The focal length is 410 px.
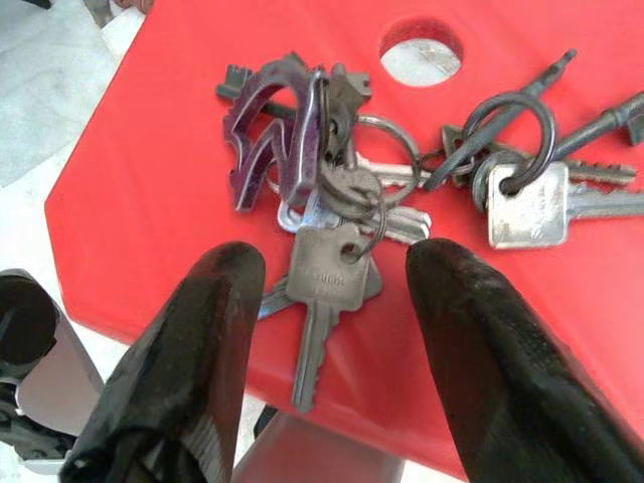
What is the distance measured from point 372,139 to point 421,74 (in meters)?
0.035

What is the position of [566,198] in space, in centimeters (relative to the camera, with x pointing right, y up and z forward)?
(6.4, 1.0, 10.6)

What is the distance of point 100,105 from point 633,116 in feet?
0.592

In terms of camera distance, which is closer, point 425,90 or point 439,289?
point 439,289

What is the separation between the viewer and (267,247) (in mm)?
129

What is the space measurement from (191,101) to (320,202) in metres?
0.073

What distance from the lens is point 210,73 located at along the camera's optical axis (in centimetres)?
15.6

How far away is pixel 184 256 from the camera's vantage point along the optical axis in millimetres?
133

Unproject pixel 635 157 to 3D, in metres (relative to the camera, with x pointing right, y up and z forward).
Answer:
(0.088, 0.022, 0.114)

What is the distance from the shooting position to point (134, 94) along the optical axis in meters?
0.160

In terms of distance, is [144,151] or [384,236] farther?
[144,151]

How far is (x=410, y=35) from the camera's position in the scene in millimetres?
150

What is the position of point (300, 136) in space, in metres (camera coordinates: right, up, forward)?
(-0.005, 0.025, 0.101)

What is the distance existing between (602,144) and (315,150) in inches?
3.28

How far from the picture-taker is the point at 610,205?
0.108 m

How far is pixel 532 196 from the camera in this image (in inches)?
4.13

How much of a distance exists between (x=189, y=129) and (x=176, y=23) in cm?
5.4

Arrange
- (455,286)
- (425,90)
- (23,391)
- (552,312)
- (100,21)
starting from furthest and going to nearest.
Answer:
(100,21) > (23,391) > (425,90) > (552,312) > (455,286)

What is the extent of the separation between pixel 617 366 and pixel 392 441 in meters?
0.058

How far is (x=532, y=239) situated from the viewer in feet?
0.340

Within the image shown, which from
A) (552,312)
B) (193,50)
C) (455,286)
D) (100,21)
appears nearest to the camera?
(455,286)

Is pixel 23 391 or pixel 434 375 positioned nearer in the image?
pixel 434 375

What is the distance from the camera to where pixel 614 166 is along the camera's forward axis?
0.364 ft
